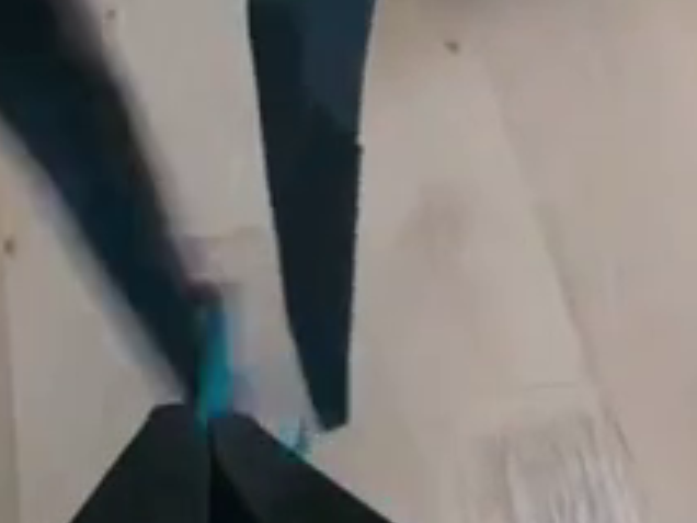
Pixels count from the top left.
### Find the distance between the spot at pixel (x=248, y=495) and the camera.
8.7 cm

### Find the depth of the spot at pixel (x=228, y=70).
31.5 cm

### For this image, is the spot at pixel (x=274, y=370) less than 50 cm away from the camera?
yes

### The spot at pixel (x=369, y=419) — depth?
26.5 cm

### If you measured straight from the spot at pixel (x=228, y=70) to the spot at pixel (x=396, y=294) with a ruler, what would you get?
8.6 cm

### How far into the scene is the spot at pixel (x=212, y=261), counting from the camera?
28.4 cm

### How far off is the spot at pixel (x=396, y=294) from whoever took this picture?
28.2 cm

